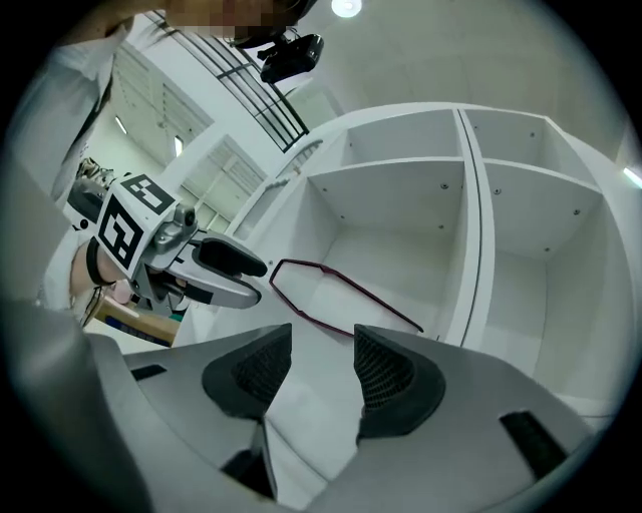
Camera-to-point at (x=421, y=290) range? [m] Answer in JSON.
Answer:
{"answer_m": 0.34}
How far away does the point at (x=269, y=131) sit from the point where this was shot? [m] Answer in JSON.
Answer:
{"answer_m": 1.95}
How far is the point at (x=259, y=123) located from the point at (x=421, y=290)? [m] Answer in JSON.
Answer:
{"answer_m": 2.63}
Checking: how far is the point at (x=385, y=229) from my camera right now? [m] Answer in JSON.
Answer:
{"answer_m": 0.47}
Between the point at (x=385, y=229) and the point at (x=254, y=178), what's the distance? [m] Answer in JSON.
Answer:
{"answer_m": 2.72}
